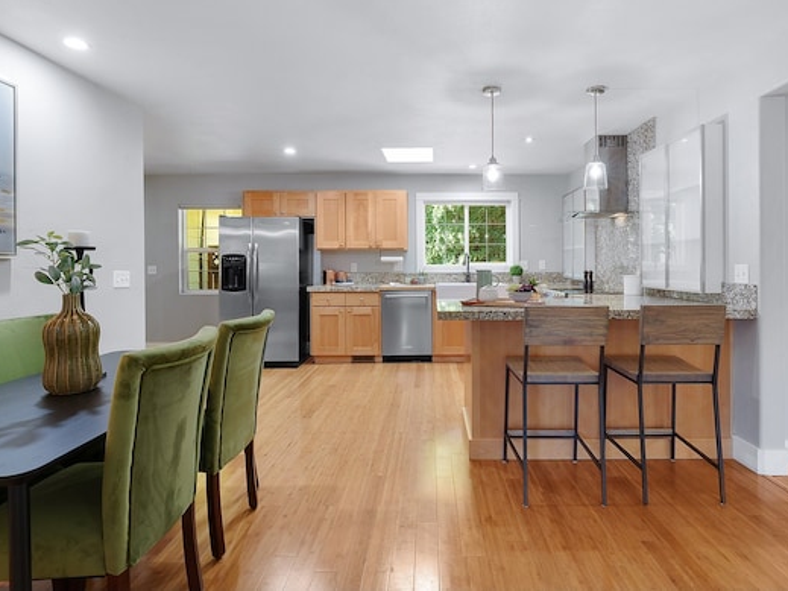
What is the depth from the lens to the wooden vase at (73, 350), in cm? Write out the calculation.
Edge pixels: (73, 293), (73, 395)
True span across the view ≈ 37.5 cm
Apparent span = 395 − 293 = 102 px
Focal length ≈ 480 px
Distance = focal length × true span ÷ apparent span = 480 × 37.5 ÷ 102 = 176.5 cm
